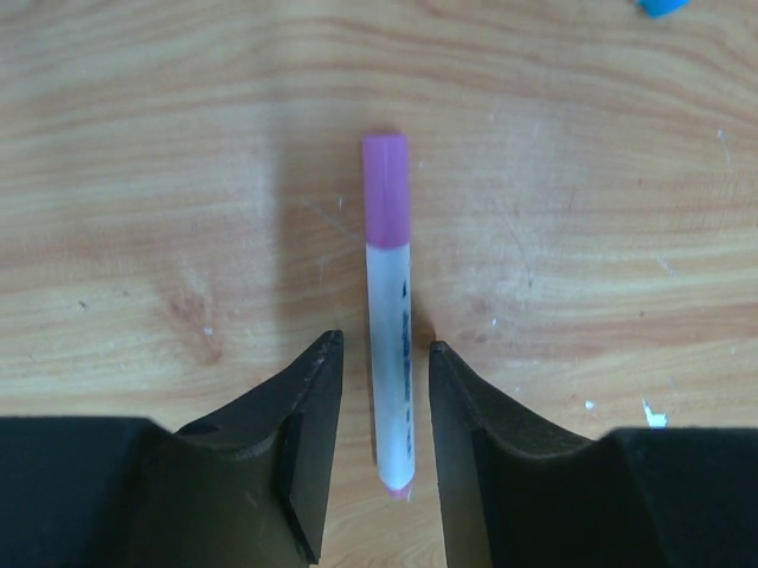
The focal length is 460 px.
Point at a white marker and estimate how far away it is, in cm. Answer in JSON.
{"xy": [385, 150], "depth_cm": 12.6}
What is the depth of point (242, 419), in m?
0.08
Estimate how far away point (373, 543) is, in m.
0.19
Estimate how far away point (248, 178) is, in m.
0.13
